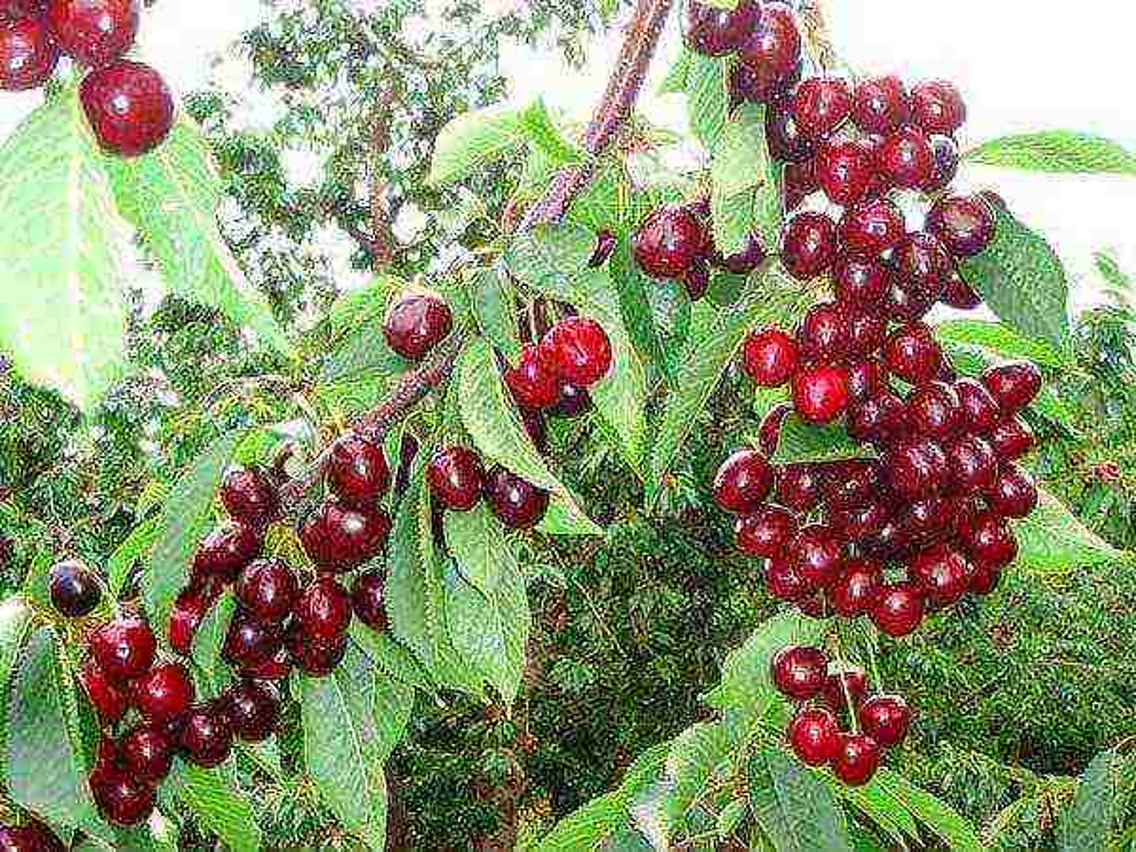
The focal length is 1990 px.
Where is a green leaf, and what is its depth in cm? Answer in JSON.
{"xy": [190, 228], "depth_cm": 49.0}
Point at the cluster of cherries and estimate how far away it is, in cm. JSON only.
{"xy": [834, 710], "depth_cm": 72.1}
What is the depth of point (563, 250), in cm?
64.8
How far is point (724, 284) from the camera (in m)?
0.716
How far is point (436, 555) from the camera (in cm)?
69.7
